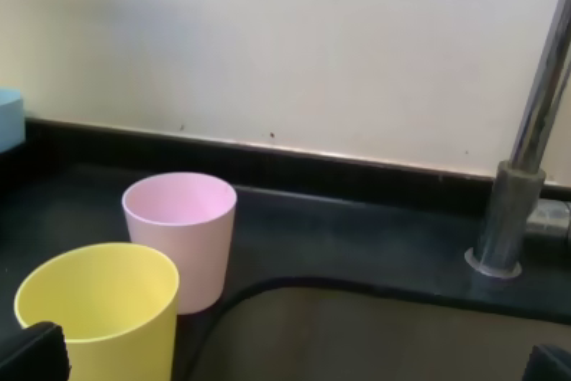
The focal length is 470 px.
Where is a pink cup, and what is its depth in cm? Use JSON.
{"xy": [179, 204], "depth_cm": 33.0}
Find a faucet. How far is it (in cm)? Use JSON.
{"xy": [521, 216], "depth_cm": 35.3}
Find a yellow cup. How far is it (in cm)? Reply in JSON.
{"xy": [102, 289], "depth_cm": 25.2}
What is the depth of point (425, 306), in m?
0.348
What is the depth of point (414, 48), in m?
0.411
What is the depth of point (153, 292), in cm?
25.0
